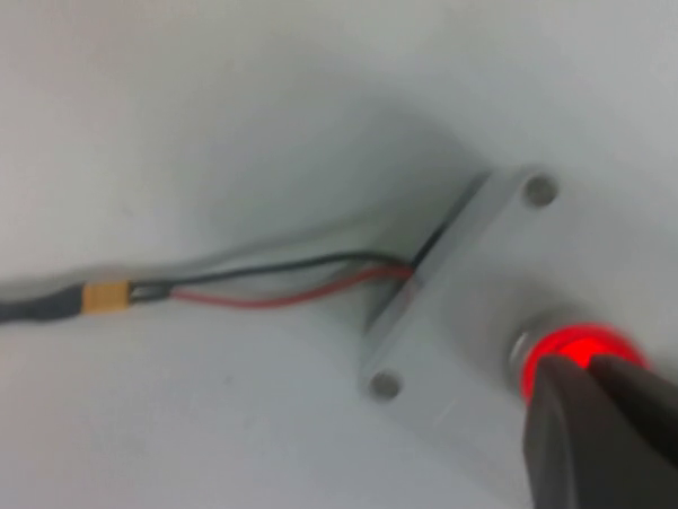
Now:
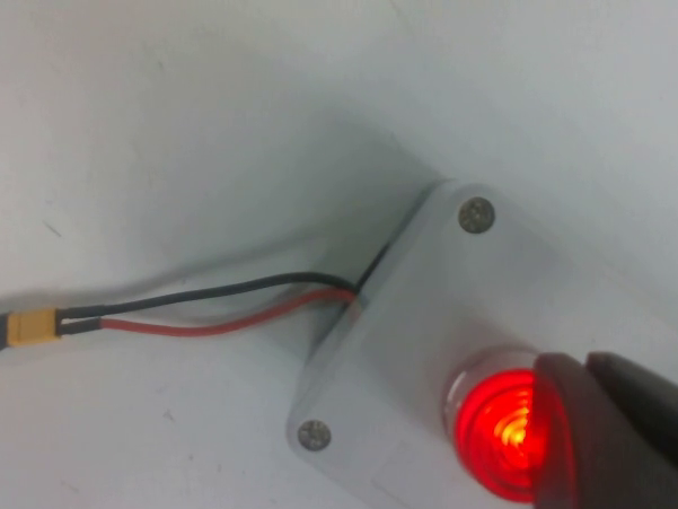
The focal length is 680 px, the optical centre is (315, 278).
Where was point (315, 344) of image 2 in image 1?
[371, 318]
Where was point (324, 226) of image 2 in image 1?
[381, 208]
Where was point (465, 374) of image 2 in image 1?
[528, 333]
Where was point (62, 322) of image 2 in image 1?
[133, 292]
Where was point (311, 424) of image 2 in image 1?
[382, 376]
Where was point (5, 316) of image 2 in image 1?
[80, 285]
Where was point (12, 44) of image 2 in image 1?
[98, 33]
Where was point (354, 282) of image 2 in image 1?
[411, 259]
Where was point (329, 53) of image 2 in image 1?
[392, 48]
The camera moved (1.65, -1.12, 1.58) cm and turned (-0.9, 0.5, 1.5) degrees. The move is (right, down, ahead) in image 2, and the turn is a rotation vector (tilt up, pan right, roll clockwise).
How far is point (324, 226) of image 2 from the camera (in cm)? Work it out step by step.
Match in image 1: (381, 208)
Lens distortion: small
With the camera's turn undone = (381, 208) rotated by (0.9, -0.5, -1.5) degrees = (373, 196)
Shift in x = 373 - 324 = 49 px
Pixels from centre = 373 - 315 = 58 px
Depth = (focal length * move right - pixels from centre * move ahead) / shift = (680 * 1.65 - 58 * 1.58) / 49 = (1122 - 91.64) / 49 = 1030.36 / 49 = 21.0 cm
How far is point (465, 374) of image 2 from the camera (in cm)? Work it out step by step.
Match in image 1: (528, 333)
Lens distortion: small
With the camera's turn undone = (528, 333) rotated by (0.9, -0.5, -1.5) degrees = (522, 317)
Shift in x = 522 - 465 = 57 px
Pixels from centre = 522 - 315 = 207 px
Depth = (focal length * move right - pixels from centre * move ahead) / shift = (680 * 1.65 - 207 * 1.58) / 57 = (1122 - 327.06) / 57 = 794.94 / 57 = 13.9 cm
